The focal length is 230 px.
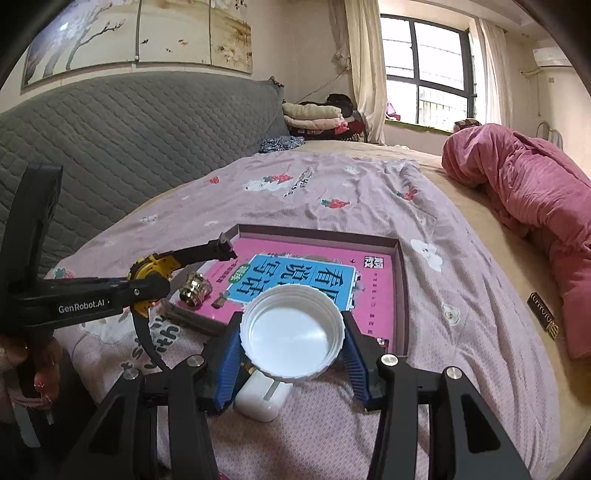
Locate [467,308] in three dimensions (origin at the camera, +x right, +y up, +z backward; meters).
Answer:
(0.246, -0.071, -0.245)

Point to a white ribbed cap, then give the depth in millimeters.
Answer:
(291, 332), 109 millimeters

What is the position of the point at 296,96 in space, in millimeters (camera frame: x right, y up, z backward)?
(31, 1978, -2260)

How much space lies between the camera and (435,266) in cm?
34.0

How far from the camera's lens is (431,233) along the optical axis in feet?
1.41

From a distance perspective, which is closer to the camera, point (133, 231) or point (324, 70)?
point (133, 231)

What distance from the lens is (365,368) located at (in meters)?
0.07

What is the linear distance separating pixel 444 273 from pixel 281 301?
1.100 feet

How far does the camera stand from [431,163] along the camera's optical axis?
106.9 cm

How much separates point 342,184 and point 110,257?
0.67 metres

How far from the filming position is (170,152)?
2.477 feet

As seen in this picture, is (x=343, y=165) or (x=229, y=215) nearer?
(x=229, y=215)

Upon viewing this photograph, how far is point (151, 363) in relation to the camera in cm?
21.1

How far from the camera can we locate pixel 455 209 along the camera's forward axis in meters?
0.53

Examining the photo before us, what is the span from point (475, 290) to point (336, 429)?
28.3 cm

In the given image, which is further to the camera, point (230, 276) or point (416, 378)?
point (230, 276)

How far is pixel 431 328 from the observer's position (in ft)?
0.75

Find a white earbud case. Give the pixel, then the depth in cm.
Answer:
(262, 400), 17.4 cm
